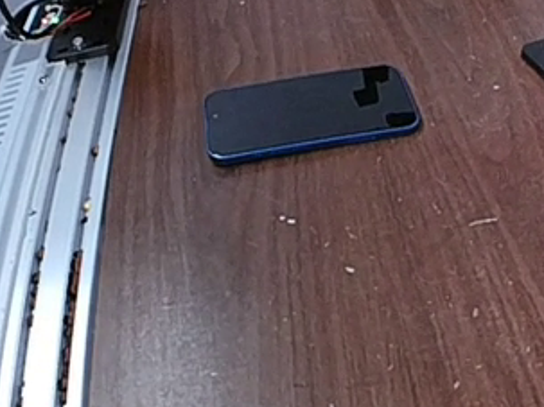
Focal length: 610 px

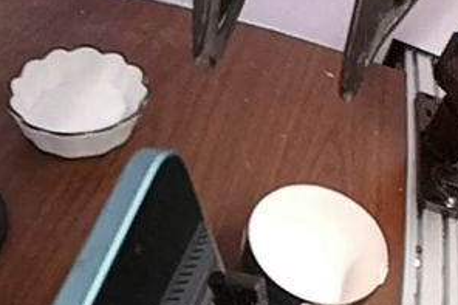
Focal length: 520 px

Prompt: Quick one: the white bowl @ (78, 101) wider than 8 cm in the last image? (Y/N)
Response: Y

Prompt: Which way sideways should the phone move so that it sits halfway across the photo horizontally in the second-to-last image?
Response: left

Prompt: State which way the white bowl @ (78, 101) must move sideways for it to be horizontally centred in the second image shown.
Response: right

